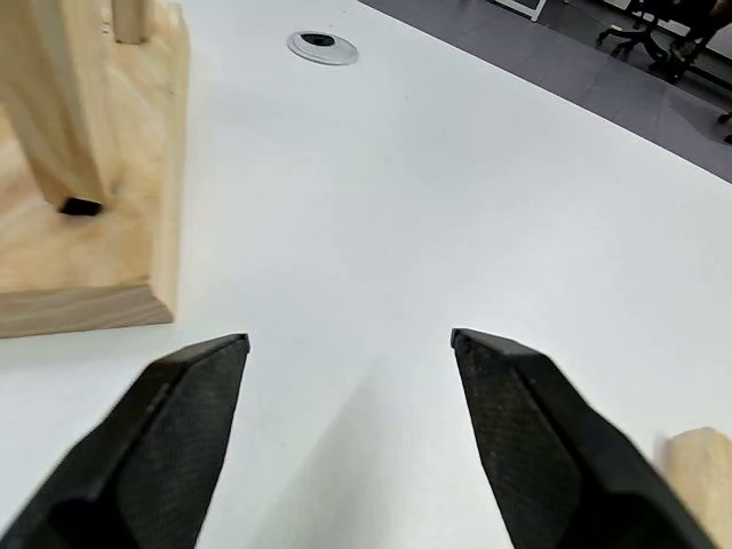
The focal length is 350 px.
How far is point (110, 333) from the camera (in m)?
0.13
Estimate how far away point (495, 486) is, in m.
0.08
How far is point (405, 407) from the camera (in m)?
0.13
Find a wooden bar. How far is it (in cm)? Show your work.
Location: (133, 16)
Edges: (112, 22), (152, 22)
Size in the image = 152 - 112 = 40 px
Physical size ≈ 2.3 cm
Distance = focal length * physical size / size in the image = 350 * 2.3 / 40 = 20.1 cm
